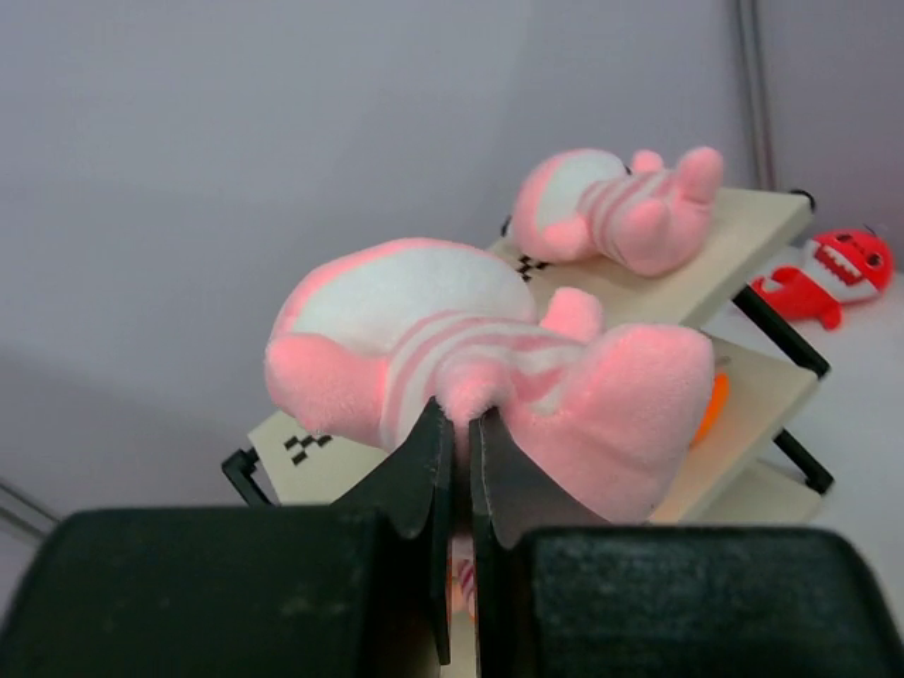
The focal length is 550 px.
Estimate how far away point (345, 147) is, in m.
0.653
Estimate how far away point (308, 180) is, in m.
0.646
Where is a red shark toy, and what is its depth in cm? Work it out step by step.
Location: (845, 267)
Edge pixels: (805, 246), (847, 303)
Size in pixels = √((847 - 805)² + (303 - 246)²) = 71 px
Physical size ≈ 10.8 cm
Depth = focal length × physical size / size in pixels = 550 × 10.8 / 71 = 83.7 cm
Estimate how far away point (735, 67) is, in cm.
90.6
